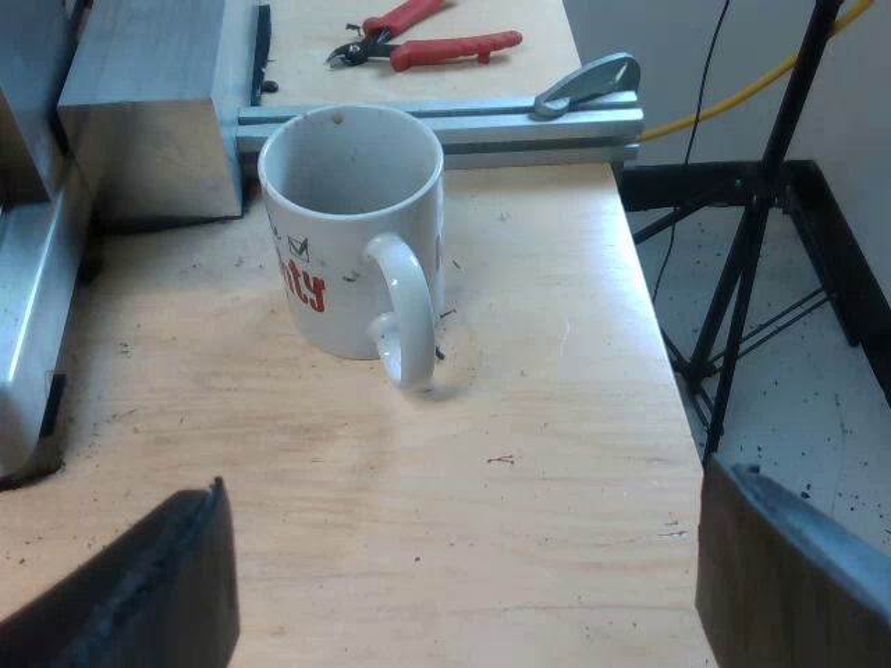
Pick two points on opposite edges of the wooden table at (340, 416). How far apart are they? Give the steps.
True size ≈ 30.4 cm
Edges: (61, 416), (682, 416)
Apparent size = 682 − 61 = 621 px
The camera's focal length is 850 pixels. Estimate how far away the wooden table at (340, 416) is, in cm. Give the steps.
Distance = focal length × true size / apparent size = 850 × 30.4 / 621 = 41.6 cm
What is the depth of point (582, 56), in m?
1.414
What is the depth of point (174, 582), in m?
0.087
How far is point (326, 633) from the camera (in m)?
0.347
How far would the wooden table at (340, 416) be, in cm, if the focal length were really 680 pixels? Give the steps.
Distance = focal length × true size / apparent size = 680 × 30.4 / 621 = 33.3 cm
